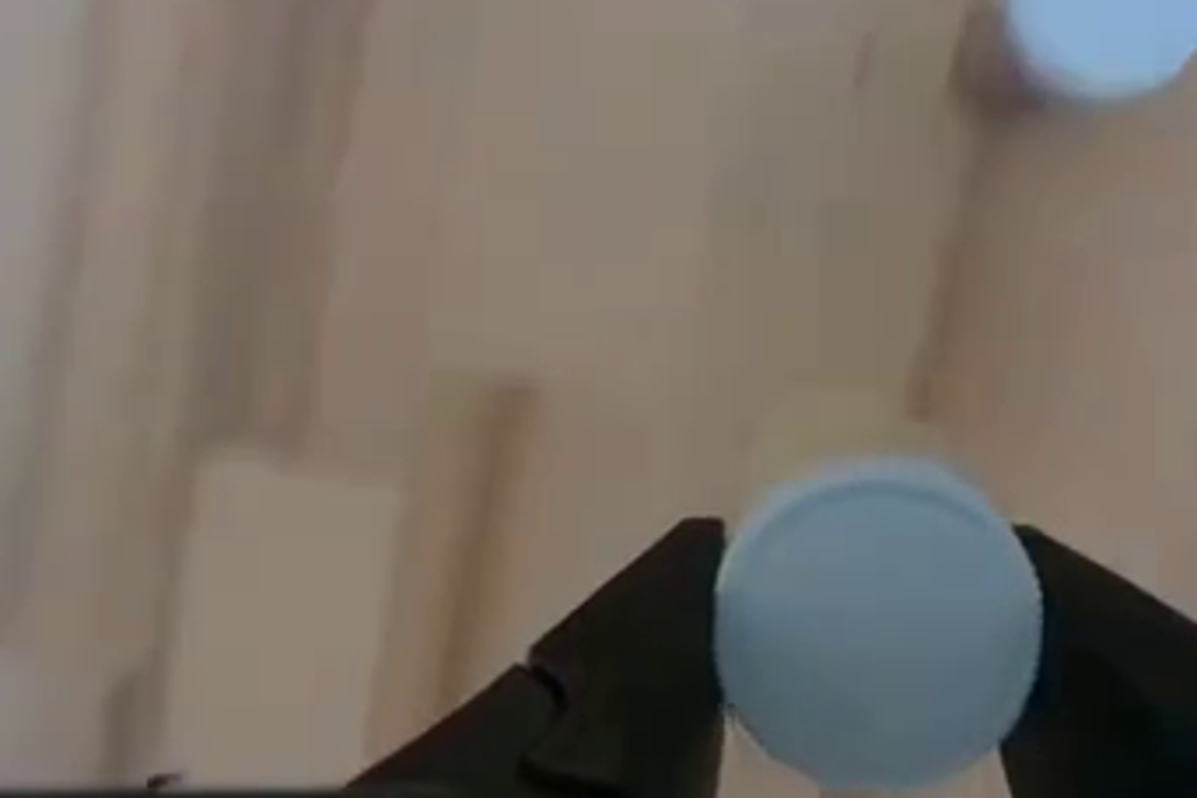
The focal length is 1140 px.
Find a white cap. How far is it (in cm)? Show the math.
Position in the image: (876, 624)
Endpoints: (878, 460), (878, 785)
Apparent size = 785 - 460 = 325 px
Physical size ~ 2.6 cm
Distance = focal length * physical size / apparent size = 1140 * 2.6 / 325 = 9.1 cm
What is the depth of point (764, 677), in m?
0.090
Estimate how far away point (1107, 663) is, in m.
0.077
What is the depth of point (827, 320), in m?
0.208
